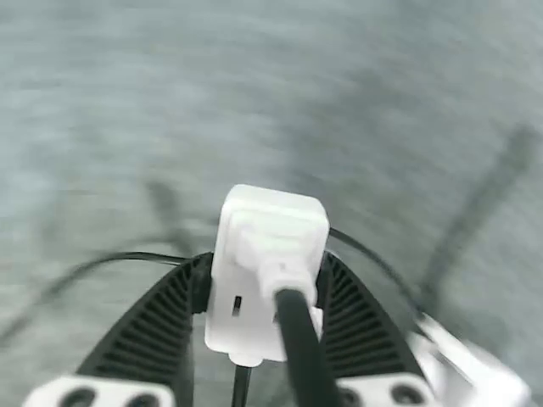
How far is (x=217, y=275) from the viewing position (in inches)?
4.68

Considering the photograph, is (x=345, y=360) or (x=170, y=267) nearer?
(x=345, y=360)

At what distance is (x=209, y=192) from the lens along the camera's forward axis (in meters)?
0.196

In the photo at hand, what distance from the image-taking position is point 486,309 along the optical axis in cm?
21.5

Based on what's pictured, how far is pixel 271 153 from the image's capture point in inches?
7.72

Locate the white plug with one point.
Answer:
(267, 264)

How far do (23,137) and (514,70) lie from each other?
249mm

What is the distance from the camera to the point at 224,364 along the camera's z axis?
0.681ft

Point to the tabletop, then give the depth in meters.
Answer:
(128, 102), 0.188 meters

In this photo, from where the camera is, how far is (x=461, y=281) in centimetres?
21.2

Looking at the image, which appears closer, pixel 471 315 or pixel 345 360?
pixel 345 360

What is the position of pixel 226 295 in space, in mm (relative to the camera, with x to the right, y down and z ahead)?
(-13, 30, 121)

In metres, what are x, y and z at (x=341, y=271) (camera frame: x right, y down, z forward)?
(0.022, 0.022, 0.116)

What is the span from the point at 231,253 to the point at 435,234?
0.136 metres

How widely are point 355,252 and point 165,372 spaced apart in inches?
5.61

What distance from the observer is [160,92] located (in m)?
0.189

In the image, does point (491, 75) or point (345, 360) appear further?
point (491, 75)

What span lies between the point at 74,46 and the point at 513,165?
0.231 m

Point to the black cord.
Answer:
[297, 348]

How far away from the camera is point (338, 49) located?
19.3 cm
